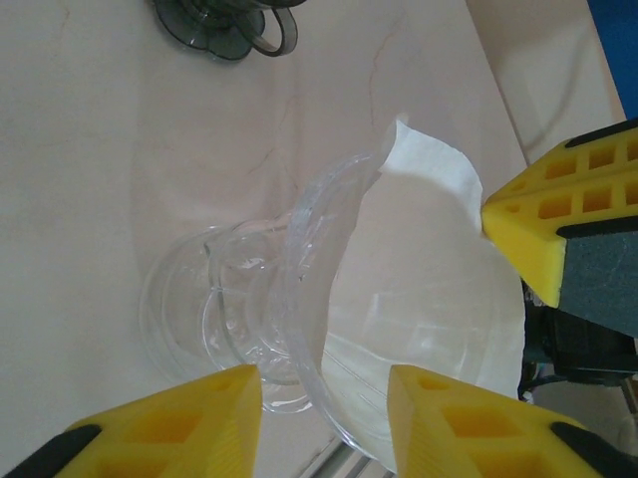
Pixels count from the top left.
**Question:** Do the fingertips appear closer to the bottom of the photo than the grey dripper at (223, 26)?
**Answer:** yes

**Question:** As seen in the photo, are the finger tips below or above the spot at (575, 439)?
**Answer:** above

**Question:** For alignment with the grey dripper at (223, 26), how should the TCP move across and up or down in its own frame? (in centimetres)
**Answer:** left 7.6 centimetres, up 8.9 centimetres

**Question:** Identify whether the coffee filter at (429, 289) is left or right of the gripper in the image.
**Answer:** right

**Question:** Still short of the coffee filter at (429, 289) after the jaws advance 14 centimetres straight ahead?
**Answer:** no

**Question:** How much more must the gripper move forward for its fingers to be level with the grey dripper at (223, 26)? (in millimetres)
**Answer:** about 264 millimetres

